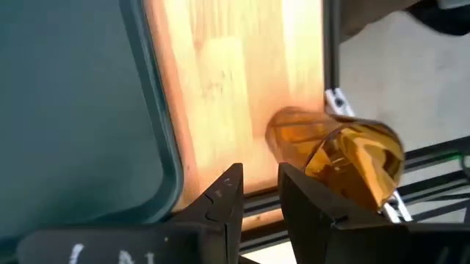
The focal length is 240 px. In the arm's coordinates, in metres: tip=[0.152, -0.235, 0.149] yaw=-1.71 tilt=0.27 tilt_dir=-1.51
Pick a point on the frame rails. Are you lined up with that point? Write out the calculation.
Frame rails: at (433, 157)
Going straight down, the gripper lands at: (207, 109)
Offset right in the picture ~ 0.335 m
Offset up in the picture ~ -0.087 m
Picture right, in the arm's axes = (cos(yaw), sin(yaw)) = (cos(-1.71), sin(-1.71)) = (-0.139, -0.990)
Picture up, in the arm's axes = (-sin(yaw), cos(yaw)) = (0.990, -0.139)
Move = offset right * picture right + offset up * picture up = 0.335 * (-0.139, -0.990) + (-0.087) * (0.990, -0.139) = (-0.133, -0.320) m
New position = tip + move = (0.152, -0.235) + (-0.133, -0.320) = (0.019, -0.555) m
Distance to move = sqrt((-0.133)**2 + (-0.320)**2) = 0.347 m
Lined up (within 0.02 m)? 0.347 >= 0.02, so no
